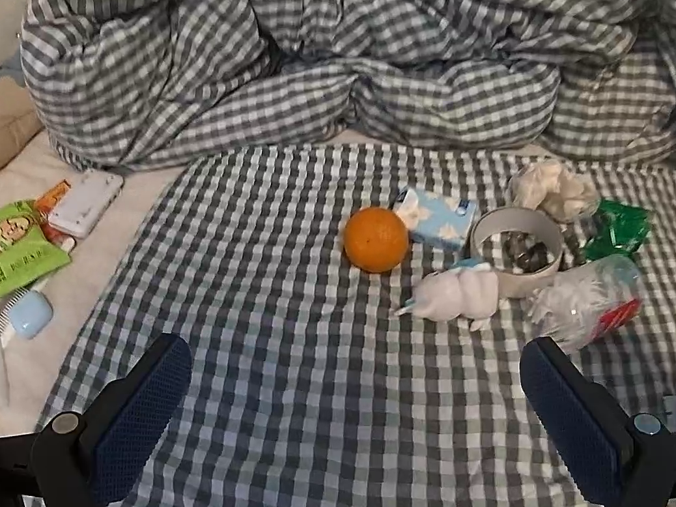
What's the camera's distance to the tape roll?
About 14.3 in.
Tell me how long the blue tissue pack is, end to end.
About 3.0 in.
